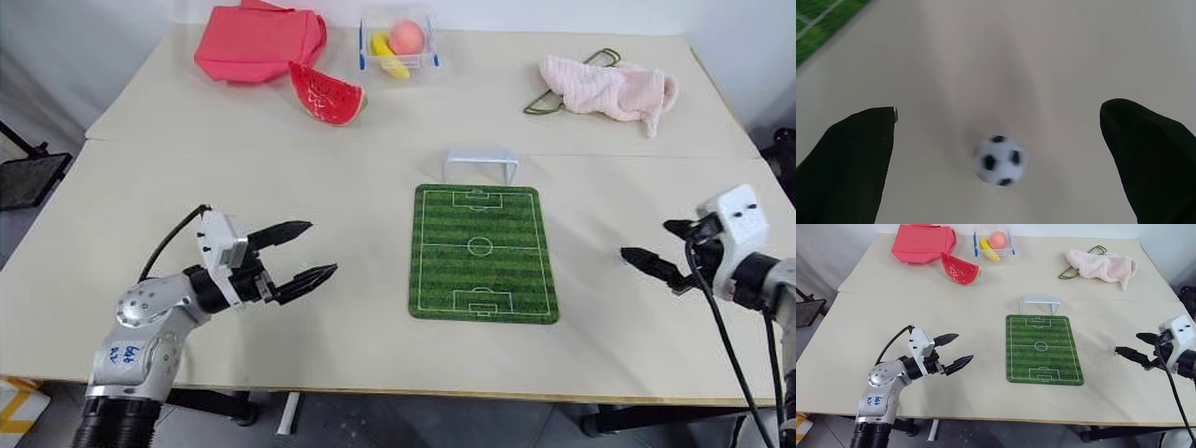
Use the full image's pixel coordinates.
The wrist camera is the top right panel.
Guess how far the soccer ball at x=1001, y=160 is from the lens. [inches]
4.8 in

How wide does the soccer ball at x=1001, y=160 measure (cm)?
2.2 cm

